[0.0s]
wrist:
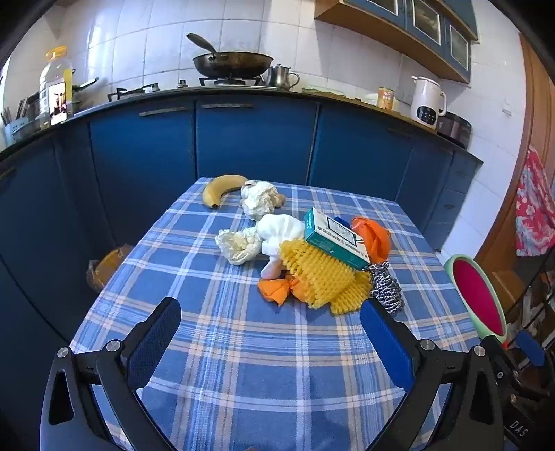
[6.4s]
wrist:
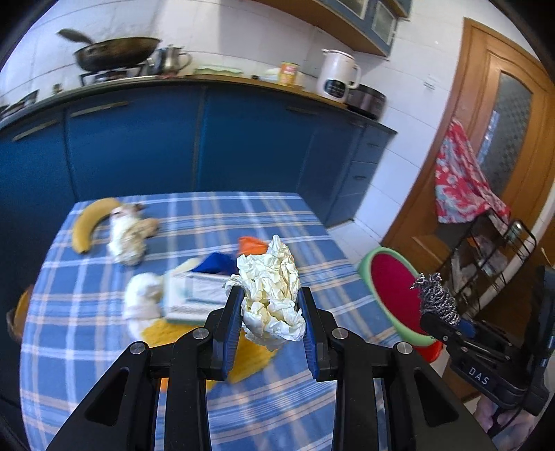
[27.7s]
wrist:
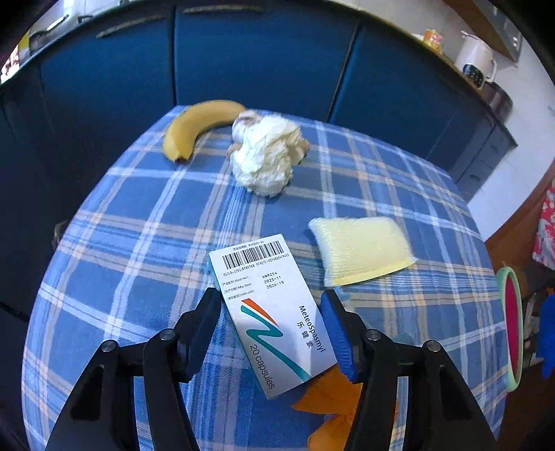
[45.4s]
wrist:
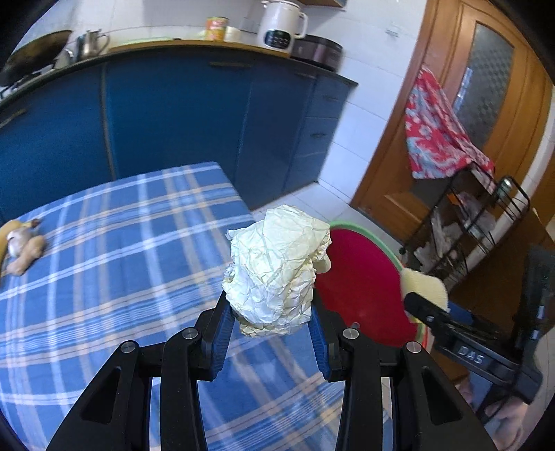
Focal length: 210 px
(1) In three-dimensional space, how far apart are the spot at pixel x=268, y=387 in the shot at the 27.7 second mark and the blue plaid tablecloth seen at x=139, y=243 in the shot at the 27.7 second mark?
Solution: It comes to 0.141m.
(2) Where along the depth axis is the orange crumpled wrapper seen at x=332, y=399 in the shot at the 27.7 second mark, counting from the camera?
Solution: Depth: 0.090m.
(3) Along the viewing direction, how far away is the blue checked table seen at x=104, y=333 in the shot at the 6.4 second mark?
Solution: Looks like 0.176m.
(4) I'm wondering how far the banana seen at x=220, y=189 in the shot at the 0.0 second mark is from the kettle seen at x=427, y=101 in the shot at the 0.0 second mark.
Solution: Straight line: 1.114m.
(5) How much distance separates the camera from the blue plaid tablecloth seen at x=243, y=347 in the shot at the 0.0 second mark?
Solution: Roughly 0.193m from the viewpoint.
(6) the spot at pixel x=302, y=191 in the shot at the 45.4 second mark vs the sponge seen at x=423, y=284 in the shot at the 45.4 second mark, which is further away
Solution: The spot at pixel x=302, y=191 in the shot at the 45.4 second mark sits farther back.
